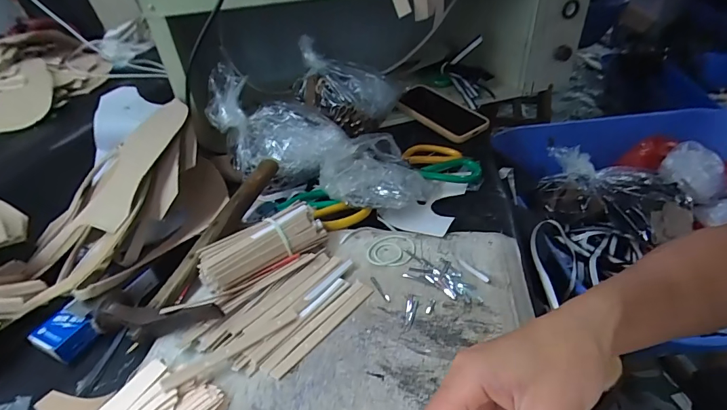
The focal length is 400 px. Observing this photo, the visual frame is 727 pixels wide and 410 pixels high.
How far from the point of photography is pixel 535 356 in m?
0.205

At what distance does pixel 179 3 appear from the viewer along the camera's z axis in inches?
27.25

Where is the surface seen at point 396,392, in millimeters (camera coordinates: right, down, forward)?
(24, 135, 287)

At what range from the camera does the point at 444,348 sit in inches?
12.19

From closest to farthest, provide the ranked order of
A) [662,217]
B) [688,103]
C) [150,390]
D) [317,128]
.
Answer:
[150,390], [317,128], [662,217], [688,103]

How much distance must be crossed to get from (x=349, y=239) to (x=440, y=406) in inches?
9.12

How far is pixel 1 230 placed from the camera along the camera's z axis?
40.0 cm

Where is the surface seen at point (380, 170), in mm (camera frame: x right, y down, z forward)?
(20, -40, 461)

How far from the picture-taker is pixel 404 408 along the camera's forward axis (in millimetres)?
278

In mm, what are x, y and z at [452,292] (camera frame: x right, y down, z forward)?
(78, 77, 347)

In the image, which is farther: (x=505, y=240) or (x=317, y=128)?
(x=317, y=128)

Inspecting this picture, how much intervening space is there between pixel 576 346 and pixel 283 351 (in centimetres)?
21.2

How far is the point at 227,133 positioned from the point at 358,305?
296mm

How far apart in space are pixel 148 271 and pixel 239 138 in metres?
0.197

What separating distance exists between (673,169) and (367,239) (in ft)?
1.981

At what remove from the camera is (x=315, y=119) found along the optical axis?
1.754ft

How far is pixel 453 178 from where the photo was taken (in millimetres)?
501

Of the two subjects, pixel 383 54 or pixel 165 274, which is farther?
pixel 383 54

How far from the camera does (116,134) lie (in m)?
0.583

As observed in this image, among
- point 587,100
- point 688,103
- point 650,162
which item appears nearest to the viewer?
point 650,162

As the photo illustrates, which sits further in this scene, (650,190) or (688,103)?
(688,103)

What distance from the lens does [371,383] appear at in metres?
0.294

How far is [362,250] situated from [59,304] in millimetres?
313
